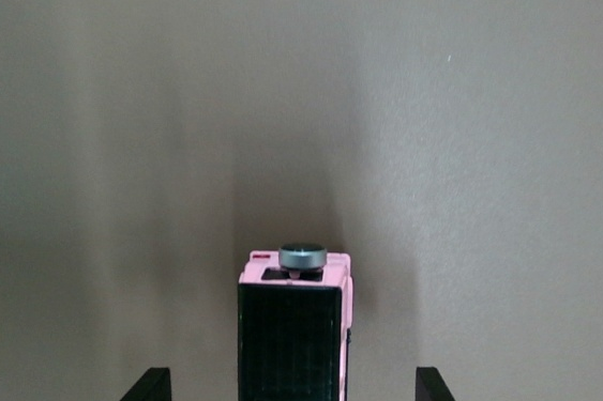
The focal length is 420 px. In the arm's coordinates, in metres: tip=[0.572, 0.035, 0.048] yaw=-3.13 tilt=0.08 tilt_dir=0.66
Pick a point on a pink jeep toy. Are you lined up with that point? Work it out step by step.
Pink jeep toy: at (295, 353)
Spot straight below the gripper: (295, 370)
Error right in the picture ≈ 0.000 m
Error up in the picture ≈ 0.007 m
Picture right, in the arm's axes = (cos(yaw), sin(yaw)) = (cos(-3.13), sin(-3.13)) = (-1.000, -0.012)
Picture up, in the arm's axes = (-sin(yaw), cos(yaw)) = (0.012, -1.000)
Move = error right · picture right + error up · picture up = 0.000 · (-1.000, -0.012) + 0.007 · (0.012, -1.000) = (0.000, -0.007) m
Target = tip + move = (0.572, 0.035) + (0.000, -0.007) = (0.572, 0.028) m
Length of the move = √(0.000² + (-0.007)²) = 0.007 m
Lined up (within 0.02 m)? 0.007 < 0.02, so yes
